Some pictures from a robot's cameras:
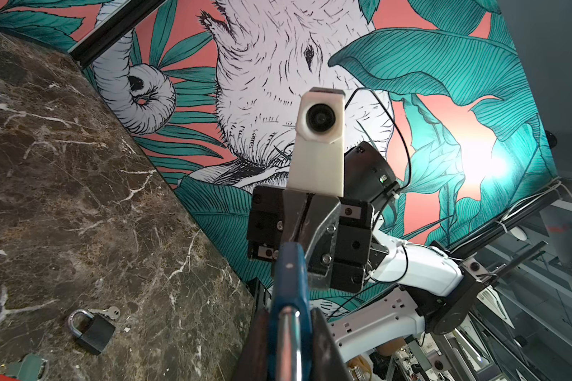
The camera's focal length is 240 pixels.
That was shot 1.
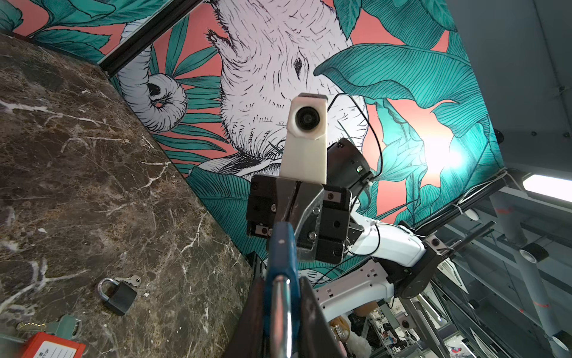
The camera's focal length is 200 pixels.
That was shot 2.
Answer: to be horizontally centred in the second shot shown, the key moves right.
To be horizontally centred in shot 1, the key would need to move right.
